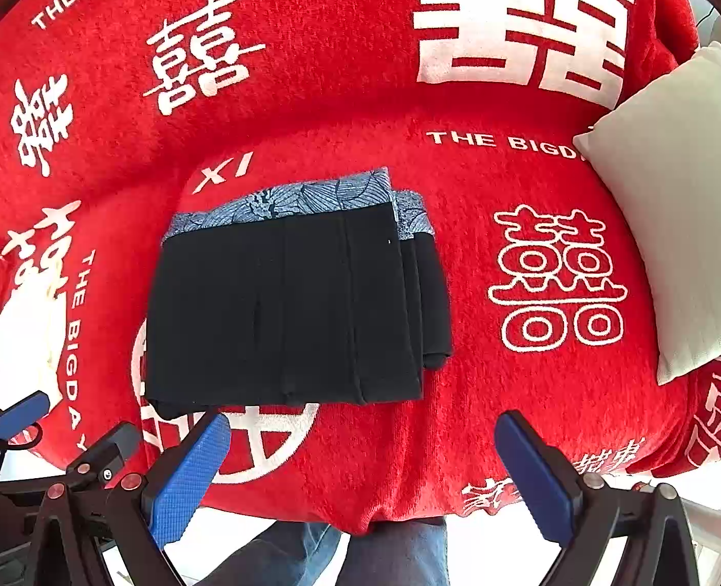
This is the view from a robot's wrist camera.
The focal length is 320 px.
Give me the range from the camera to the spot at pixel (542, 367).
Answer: 27.2 centimeters
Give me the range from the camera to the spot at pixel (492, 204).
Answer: 33.7 centimeters
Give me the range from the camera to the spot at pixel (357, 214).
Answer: 26.2 centimeters
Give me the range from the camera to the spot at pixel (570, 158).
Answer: 36.3 centimeters
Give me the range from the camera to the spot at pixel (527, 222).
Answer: 32.4 centimeters
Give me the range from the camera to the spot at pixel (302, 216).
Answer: 27.2 centimeters
